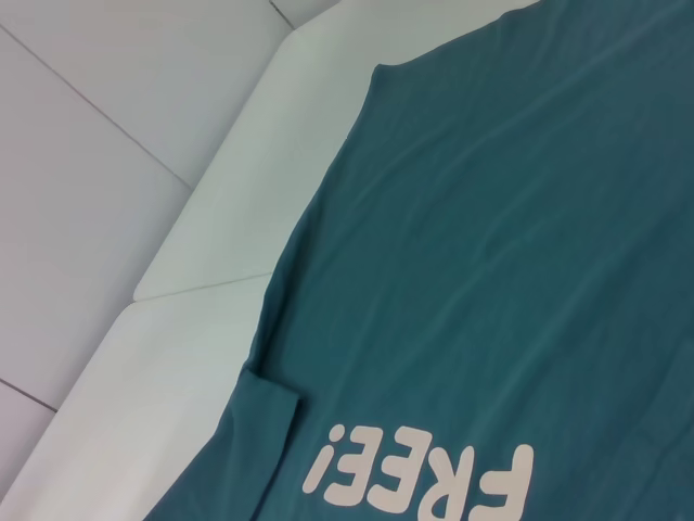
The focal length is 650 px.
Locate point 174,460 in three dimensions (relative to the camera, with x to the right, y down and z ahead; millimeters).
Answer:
(-163, 180, 602)

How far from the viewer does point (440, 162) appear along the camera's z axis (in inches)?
23.58

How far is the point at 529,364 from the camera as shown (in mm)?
391

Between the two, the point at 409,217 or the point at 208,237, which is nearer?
the point at 409,217

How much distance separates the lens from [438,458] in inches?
15.59

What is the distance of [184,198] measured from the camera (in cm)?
105.4

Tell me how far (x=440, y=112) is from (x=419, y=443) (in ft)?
1.191

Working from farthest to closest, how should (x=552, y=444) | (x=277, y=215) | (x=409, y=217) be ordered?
1. (x=277, y=215)
2. (x=409, y=217)
3. (x=552, y=444)

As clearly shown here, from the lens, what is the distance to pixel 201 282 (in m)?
0.811

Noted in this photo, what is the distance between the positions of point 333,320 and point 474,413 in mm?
191

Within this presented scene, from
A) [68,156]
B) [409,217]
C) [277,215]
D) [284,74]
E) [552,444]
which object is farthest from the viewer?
[284,74]

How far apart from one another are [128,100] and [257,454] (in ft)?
2.239

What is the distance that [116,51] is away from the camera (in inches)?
39.39

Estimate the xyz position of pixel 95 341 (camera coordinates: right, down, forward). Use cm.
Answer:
(-36.3, 11.1, 93.2)

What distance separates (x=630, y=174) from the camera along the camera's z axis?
16.97 inches

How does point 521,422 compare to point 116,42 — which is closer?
point 521,422

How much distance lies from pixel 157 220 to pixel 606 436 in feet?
2.701

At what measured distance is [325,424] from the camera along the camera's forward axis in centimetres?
48.6

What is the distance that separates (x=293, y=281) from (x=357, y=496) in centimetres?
27.0

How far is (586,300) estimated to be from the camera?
0.392 m

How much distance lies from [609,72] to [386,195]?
0.719 feet

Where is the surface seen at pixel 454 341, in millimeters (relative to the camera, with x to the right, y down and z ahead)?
(69, 53, 446)

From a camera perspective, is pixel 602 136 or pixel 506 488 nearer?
pixel 506 488
